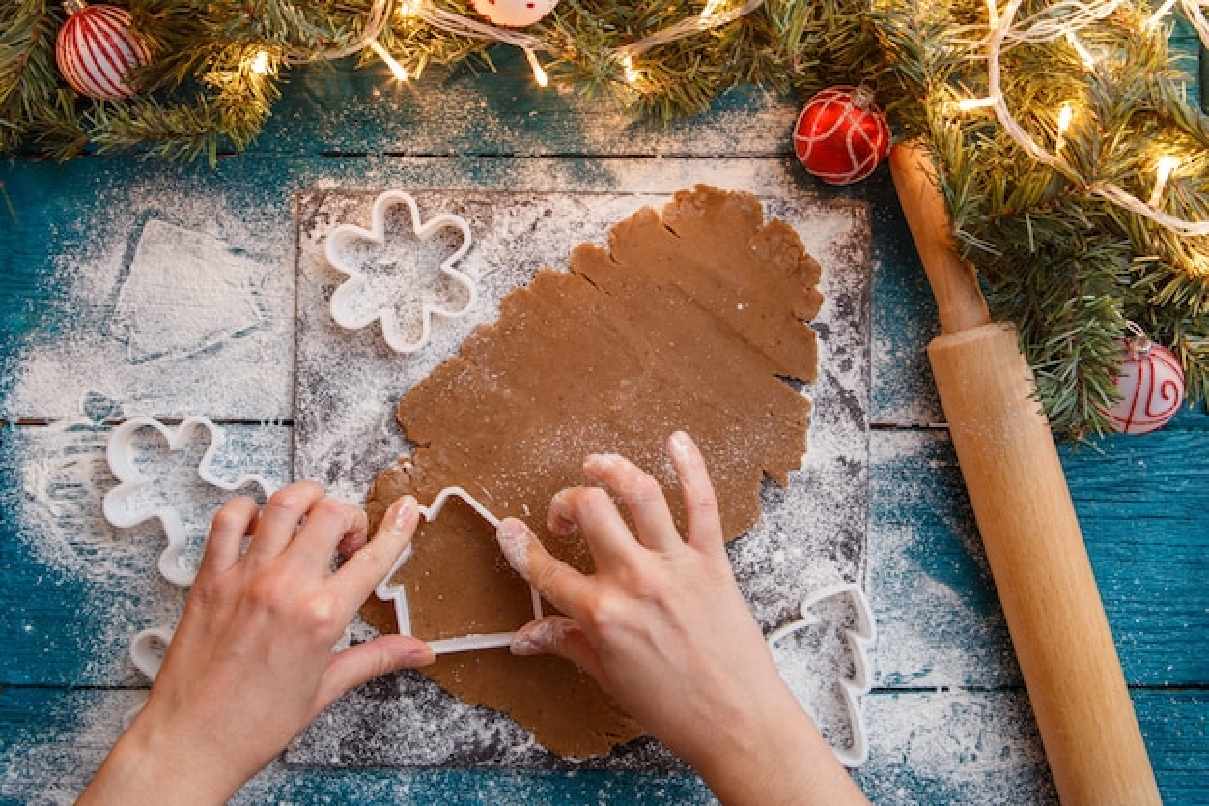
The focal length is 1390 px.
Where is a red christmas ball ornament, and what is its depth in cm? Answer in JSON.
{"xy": [1146, 387], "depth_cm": 77.2}
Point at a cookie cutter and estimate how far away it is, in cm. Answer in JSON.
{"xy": [858, 662], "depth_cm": 82.0}
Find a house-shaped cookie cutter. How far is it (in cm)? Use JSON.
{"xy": [402, 594], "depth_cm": 79.8}
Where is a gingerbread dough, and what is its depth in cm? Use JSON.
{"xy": [601, 395], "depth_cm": 81.5}
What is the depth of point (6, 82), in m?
0.782
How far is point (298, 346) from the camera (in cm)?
82.6
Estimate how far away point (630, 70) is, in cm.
79.4
